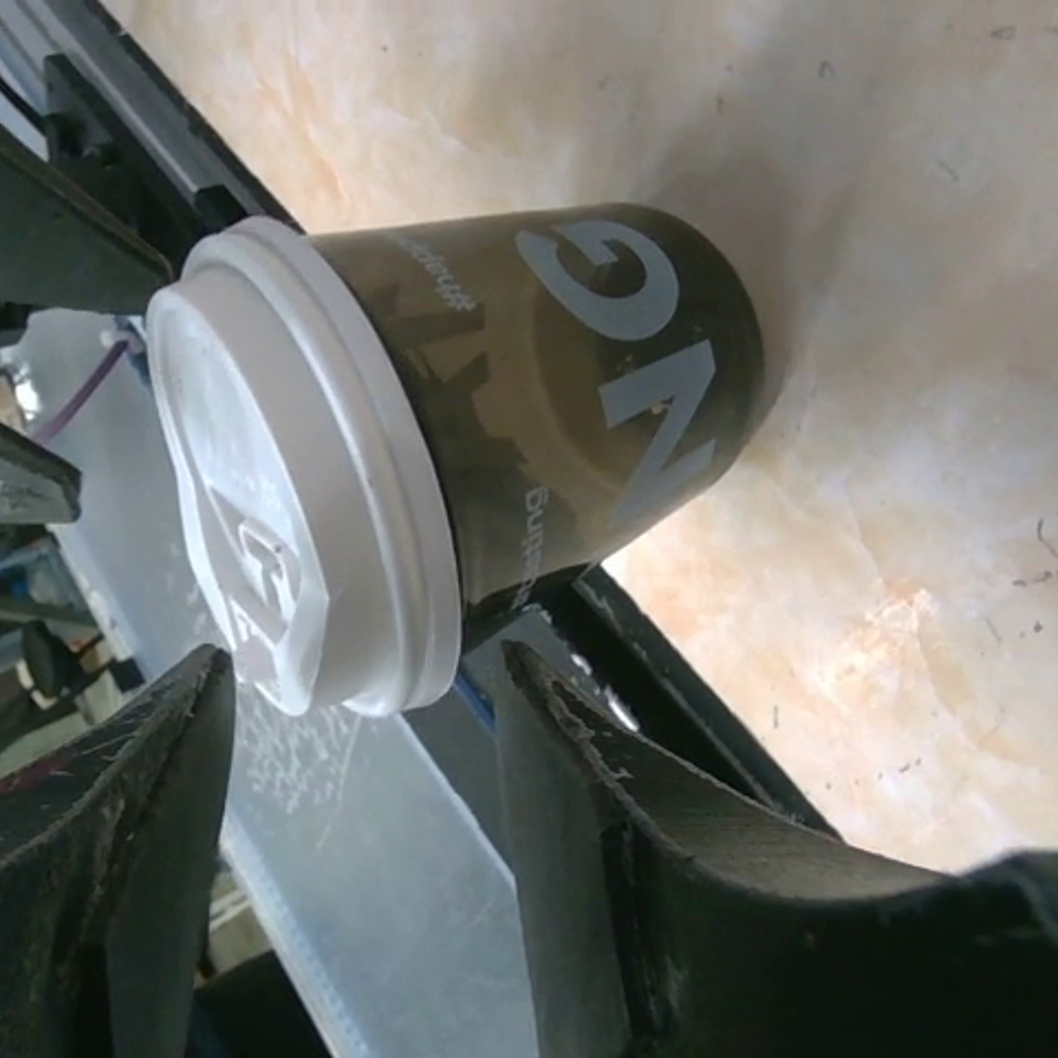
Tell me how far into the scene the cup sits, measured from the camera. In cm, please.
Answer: 14
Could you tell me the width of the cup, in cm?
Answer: 7
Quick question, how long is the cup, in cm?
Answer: 11
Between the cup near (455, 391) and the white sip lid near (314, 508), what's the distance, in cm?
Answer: 3
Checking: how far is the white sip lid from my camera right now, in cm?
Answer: 13
